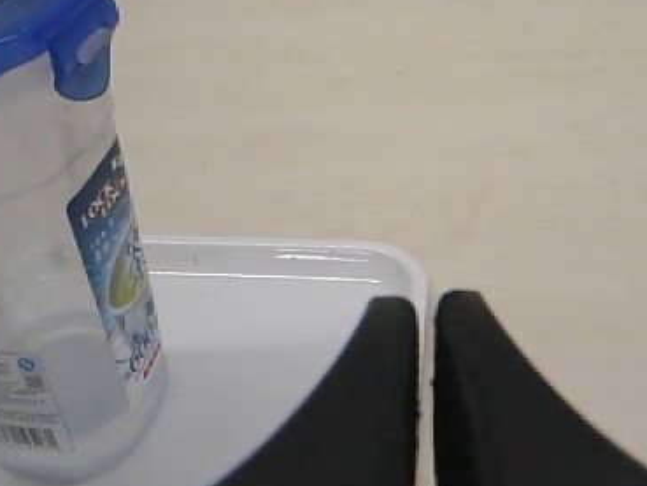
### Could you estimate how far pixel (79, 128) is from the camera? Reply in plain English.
I'd estimate 235 millimetres.

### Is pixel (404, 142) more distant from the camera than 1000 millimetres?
Nope

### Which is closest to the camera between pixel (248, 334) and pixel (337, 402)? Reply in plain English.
Pixel (337, 402) is closer to the camera.

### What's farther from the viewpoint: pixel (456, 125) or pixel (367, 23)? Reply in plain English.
That would be pixel (367, 23).

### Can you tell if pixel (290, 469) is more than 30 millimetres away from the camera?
Yep

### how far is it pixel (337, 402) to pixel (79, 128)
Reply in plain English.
About 169 millimetres, straight-line.

